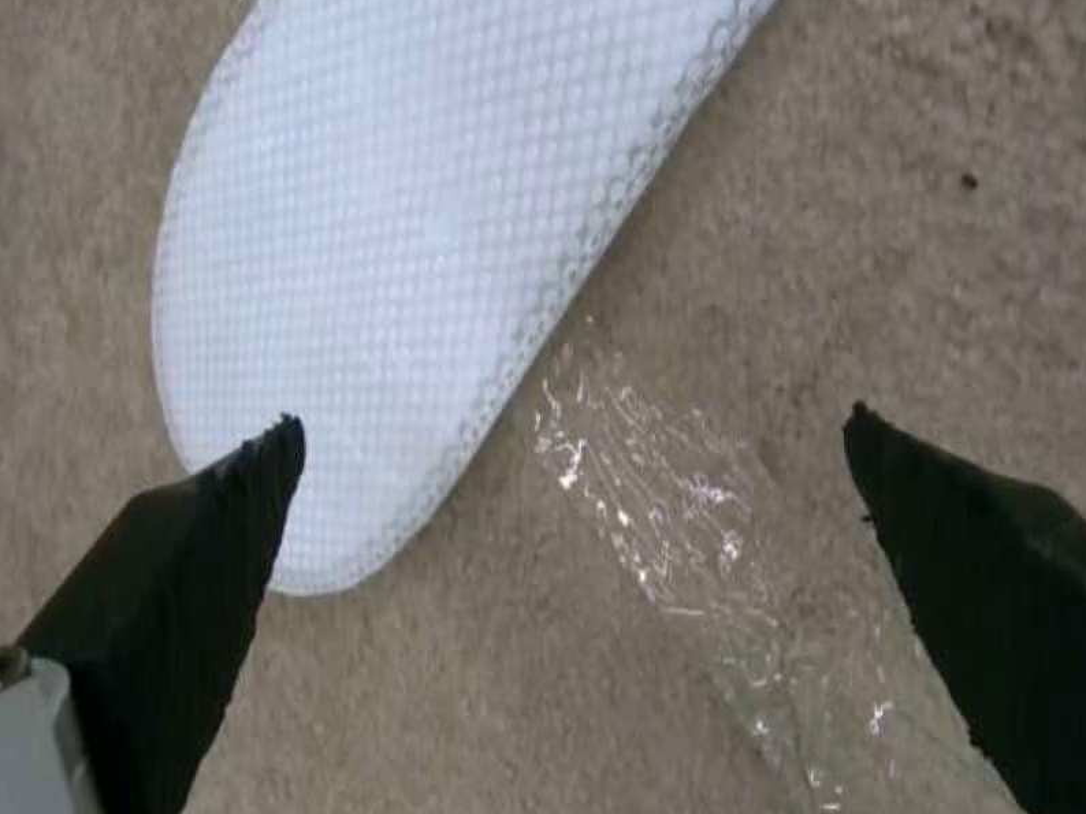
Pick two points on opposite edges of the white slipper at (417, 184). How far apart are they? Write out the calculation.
Actual size: about 12.1 cm
Opposite edges: (222, 54), (578, 292)
Size in the image = sqrt((578 - 222)^2 + (292 - 54)^2) = 428 px
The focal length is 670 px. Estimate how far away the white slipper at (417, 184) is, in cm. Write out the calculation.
Distance from the camera = focal length * actual size / size in the image = 670 * 12.1 / 428 = 18.9 cm
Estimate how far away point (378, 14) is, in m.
0.175
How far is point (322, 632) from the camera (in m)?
0.212
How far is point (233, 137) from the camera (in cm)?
19.6
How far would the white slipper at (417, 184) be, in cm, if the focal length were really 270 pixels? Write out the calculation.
Distance from the camera = focal length * actual size / size in the image = 270 * 12.1 / 428 = 7.6 cm
